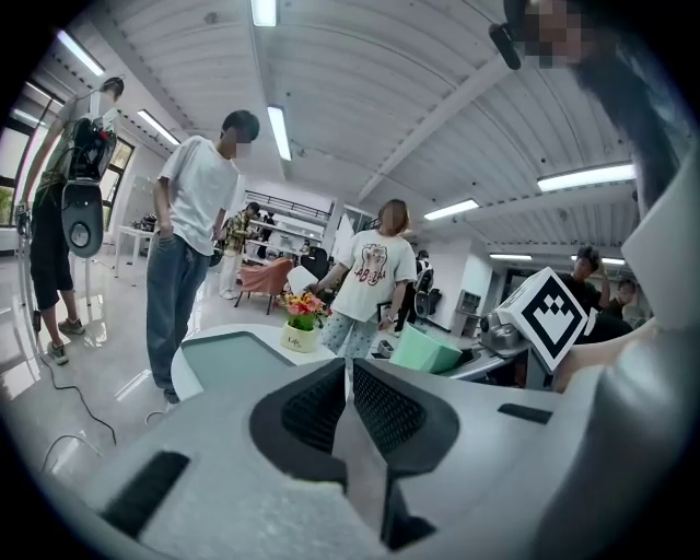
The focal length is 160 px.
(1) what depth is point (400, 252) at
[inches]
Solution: I'd say 41.1 inches.
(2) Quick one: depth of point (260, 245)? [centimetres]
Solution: Its depth is about 361.8 centimetres.
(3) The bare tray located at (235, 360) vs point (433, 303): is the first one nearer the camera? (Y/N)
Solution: Y
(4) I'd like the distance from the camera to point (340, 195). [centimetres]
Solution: Roughly 383.6 centimetres.
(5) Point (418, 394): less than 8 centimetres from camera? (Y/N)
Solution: Y
